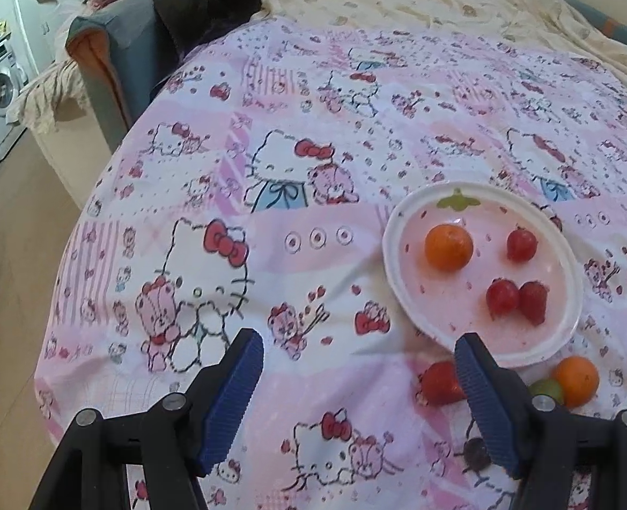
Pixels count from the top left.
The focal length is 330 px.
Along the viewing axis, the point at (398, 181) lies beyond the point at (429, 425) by 130 millimeters.
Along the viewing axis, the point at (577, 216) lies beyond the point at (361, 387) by 74 millimeters.
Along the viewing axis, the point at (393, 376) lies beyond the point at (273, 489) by 50 millimeters.
